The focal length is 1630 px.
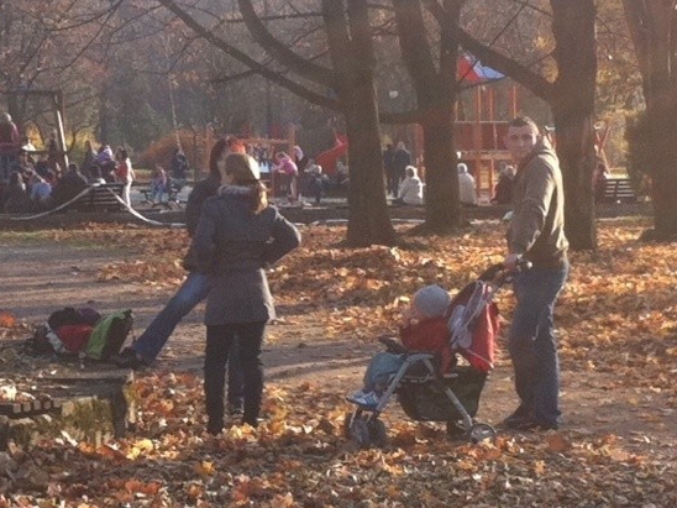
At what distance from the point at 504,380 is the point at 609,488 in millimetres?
4287

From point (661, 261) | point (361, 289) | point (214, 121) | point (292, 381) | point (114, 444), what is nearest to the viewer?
point (114, 444)

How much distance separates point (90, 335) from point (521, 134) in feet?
11.6

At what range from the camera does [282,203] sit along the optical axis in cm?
4323

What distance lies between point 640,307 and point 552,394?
6.60 meters

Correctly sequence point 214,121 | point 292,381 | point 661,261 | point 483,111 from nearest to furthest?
1. point 292,381
2. point 661,261
3. point 483,111
4. point 214,121

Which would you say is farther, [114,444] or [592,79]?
[592,79]

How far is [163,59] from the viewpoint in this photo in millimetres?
68408

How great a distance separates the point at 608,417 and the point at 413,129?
52.2 metres

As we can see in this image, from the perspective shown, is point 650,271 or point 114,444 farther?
point 650,271

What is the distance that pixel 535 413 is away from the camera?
9523mm

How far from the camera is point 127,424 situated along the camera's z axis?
8975 mm

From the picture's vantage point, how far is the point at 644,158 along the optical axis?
108ft

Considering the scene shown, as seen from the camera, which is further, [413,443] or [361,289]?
[361,289]

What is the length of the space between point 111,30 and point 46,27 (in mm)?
1738

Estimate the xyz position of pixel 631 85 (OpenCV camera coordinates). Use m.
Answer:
(7.35, -4.21, 40.85)

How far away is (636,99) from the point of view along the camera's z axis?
53.1m

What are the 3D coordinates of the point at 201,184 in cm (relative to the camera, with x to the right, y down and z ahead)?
(-90, -46, 1076)

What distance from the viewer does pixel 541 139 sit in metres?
9.52

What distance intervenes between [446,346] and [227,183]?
5.21ft

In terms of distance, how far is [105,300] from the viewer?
17512 millimetres

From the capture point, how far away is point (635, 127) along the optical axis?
106ft

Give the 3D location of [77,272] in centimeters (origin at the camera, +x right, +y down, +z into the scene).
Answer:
(-347, 25, 2161)
